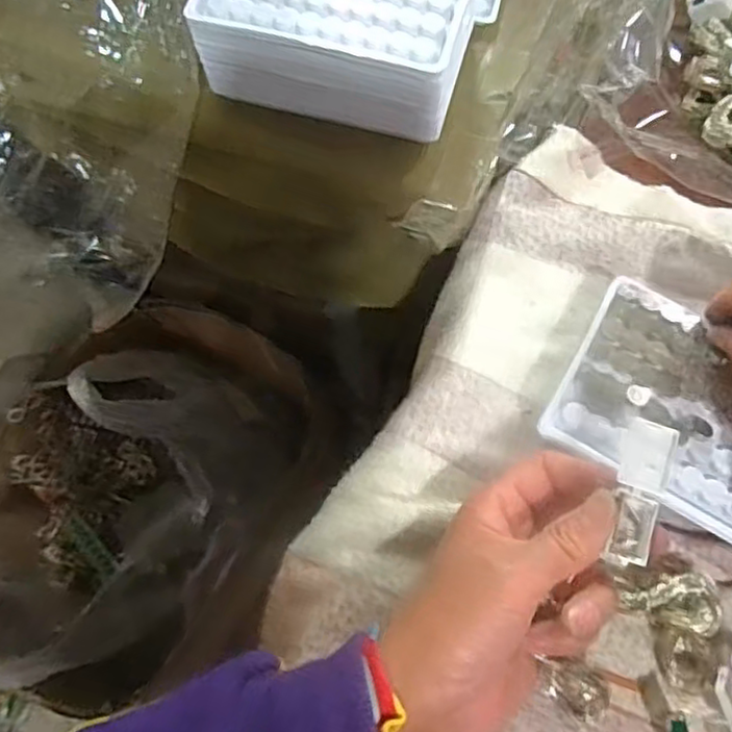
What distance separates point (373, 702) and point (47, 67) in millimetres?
389

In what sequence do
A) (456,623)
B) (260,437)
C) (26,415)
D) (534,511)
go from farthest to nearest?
(260,437)
(26,415)
(534,511)
(456,623)

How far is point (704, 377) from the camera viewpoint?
33.0 centimetres

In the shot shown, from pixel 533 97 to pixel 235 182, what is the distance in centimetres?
19.5

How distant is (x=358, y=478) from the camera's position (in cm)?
36.3

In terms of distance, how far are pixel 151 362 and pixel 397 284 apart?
0.42 meters

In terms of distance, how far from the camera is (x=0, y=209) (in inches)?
16.97

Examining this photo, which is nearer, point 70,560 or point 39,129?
point 39,129

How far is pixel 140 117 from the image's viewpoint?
15.71 inches

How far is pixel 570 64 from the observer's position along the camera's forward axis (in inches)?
17.50

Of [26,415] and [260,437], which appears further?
[260,437]

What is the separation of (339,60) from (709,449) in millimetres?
256

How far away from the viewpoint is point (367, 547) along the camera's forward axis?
344mm

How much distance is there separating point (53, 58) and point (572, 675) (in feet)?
1.40

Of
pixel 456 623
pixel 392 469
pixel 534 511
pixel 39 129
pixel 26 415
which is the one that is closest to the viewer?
pixel 456 623

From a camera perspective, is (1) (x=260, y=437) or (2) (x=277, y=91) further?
(1) (x=260, y=437)

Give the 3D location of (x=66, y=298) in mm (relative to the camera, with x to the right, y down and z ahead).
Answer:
(-349, -82, 847)

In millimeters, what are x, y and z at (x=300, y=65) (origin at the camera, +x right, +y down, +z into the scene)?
(-33, -152, 346)

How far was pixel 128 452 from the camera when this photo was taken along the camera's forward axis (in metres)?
0.87

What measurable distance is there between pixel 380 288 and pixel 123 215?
0.574 feet

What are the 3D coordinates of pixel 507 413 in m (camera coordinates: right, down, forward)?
(0.074, 0.024, 0.364)

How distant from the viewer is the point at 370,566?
1.119 feet

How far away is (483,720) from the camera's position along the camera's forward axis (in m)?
0.28
